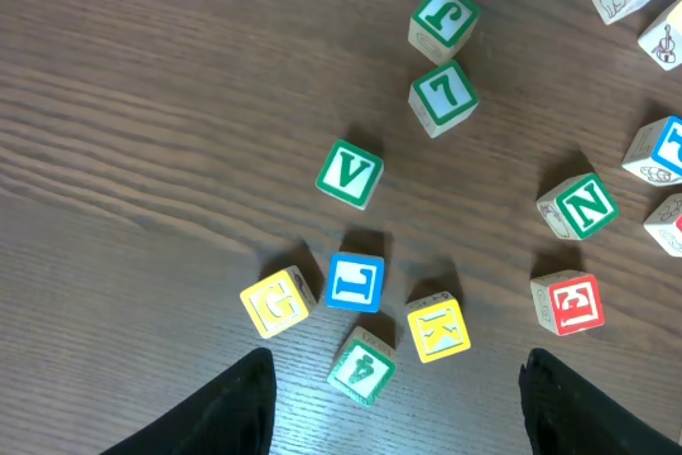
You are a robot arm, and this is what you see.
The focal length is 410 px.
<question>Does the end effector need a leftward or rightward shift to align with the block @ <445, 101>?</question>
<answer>right</answer>
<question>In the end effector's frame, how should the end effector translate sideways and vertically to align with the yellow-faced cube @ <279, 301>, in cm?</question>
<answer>6.5 cm to the left, 6.7 cm down</answer>
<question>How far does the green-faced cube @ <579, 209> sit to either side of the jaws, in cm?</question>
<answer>10.7 cm to the right</answer>
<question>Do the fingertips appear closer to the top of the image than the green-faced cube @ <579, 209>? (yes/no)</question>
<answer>no</answer>
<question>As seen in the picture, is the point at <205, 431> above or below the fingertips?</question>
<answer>below</answer>
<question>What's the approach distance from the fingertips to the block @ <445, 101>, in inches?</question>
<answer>6.8 in</answer>
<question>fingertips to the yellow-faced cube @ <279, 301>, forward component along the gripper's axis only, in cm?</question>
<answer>11.9 cm</answer>
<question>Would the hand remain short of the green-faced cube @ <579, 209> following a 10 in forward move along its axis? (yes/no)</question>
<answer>no</answer>
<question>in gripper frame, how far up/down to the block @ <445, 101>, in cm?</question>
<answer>3.4 cm up</answer>
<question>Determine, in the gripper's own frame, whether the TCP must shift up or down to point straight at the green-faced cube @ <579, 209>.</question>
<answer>down</answer>
